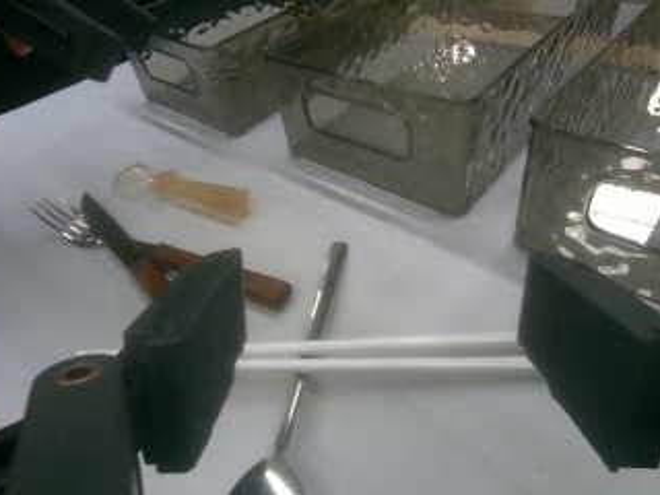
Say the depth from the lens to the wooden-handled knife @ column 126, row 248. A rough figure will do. 28 cm
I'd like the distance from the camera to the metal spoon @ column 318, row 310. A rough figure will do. 23 cm
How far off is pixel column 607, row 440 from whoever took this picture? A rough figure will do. 7 cm
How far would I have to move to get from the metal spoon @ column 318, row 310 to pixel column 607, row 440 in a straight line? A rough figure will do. 17 cm
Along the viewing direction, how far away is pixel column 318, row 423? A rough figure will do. 19 cm
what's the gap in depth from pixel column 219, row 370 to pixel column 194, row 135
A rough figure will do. 31 cm
